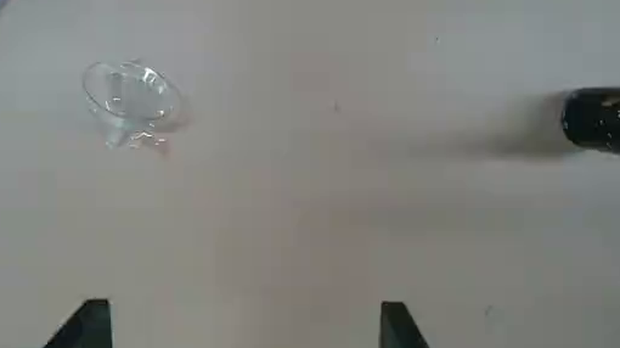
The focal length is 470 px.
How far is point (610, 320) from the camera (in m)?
0.688
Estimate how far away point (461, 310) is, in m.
0.683
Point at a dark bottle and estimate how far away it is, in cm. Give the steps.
Position in the image: (607, 119)
Edges: (610, 88), (610, 151)
Size in pixels = 151 - 88 = 63 px
Real size: about 8.1 cm
Distance = focal length * real size / size in pixels = 470 * 8.1 / 63 = 60.4 cm
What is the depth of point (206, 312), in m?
0.680
